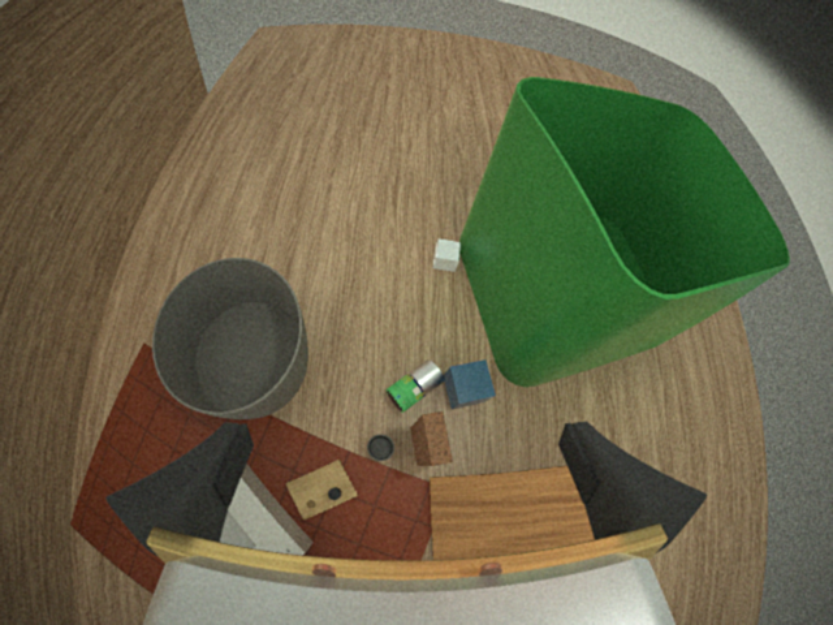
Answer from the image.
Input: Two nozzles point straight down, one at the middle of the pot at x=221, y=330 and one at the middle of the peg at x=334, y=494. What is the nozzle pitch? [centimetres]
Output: 19.1
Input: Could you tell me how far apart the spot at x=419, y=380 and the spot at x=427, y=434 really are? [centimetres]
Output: 10.3
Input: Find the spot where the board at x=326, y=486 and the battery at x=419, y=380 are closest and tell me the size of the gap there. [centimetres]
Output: 9.0
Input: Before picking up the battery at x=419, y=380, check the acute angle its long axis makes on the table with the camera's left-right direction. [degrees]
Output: 38
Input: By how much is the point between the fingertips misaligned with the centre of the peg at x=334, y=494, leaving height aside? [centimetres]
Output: 6.6
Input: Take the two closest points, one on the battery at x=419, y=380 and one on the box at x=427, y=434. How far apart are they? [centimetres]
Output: 1.7
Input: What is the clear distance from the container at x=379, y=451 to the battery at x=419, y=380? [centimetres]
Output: 3.2
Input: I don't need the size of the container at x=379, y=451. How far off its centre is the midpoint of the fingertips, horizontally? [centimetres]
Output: 1.2
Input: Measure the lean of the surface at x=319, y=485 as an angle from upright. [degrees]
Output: 90
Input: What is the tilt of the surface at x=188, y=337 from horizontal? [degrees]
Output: 83
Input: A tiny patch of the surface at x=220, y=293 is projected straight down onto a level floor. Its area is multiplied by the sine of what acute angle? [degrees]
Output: 6
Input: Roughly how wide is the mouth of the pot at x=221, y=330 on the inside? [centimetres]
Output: 16.3
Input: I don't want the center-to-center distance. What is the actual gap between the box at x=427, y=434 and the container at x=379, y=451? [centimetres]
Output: 2.2
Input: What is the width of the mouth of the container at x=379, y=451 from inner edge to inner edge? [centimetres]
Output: 2.7
